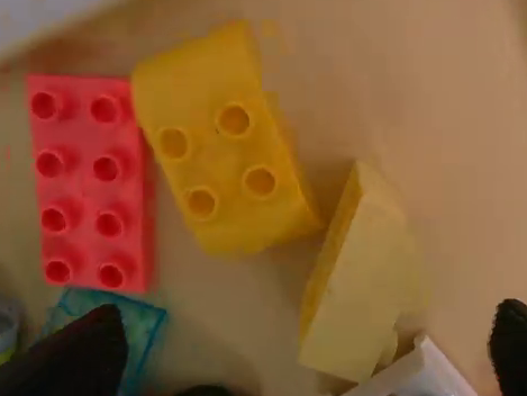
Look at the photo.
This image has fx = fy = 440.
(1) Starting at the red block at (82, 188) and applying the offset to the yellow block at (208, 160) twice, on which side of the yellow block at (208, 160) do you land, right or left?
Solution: right
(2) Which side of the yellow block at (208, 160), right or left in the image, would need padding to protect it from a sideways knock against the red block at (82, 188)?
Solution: left
